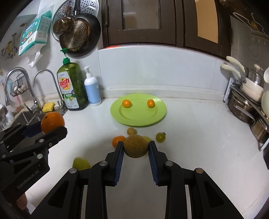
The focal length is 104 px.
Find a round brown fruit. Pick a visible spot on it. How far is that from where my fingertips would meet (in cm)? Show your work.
Where the fingertips would meet: at (136, 144), depth ≈ 12.9 cm
Round brown fruit: at (136, 145), depth ≈ 10.5 cm
Ahead = object depth − fingertip depth = 10.5 − 12.9 = -2.4 cm
Right of the fingertips ≈ -0.1 cm
Down from the fingertips ≈ -0.5 cm
Distance = √(ahead² + right² + down²) = √((-2.4)² + (-0.1)² + (-0.5)²) = 2.5 cm
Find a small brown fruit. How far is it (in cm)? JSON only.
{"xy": [130, 131], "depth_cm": 30.4}
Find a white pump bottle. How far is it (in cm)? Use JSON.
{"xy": [92, 91], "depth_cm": 41.1}
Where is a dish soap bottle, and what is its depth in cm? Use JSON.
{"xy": [72, 87], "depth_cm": 36.4}
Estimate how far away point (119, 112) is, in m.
0.40
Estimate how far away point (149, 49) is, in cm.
37.7
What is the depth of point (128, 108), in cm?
42.4
